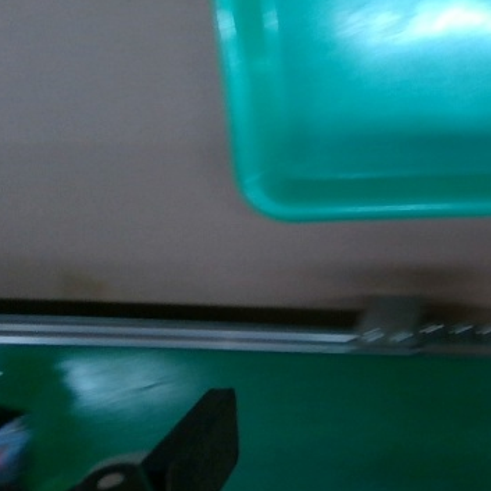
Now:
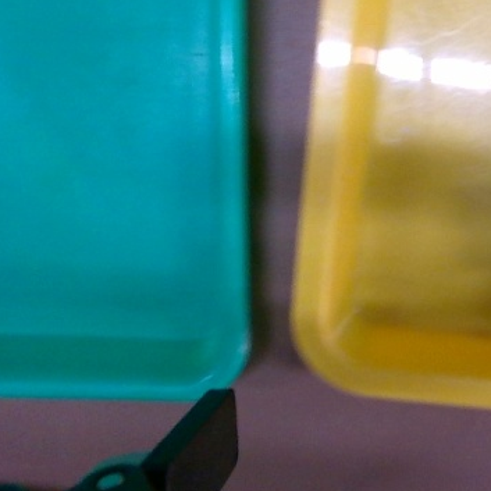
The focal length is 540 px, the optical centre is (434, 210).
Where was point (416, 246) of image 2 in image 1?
out of view
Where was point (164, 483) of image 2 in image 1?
on the gripper
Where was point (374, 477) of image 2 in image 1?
out of view
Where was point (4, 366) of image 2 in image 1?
out of view
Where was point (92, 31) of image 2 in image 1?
out of view
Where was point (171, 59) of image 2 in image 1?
out of view
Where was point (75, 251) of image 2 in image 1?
out of view
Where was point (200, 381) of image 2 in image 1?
out of view
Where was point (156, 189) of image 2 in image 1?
out of view
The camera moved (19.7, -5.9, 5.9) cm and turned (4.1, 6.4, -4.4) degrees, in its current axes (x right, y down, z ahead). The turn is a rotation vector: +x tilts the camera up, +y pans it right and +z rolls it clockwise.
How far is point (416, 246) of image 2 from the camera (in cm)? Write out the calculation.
In image 1: out of view, so can't triangulate
Estimated depth ≈ 26.0 cm
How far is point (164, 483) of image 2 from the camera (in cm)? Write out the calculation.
In image 1: it moves with the camera, so can't triangulate
Estimated depth ≈ 11.2 cm
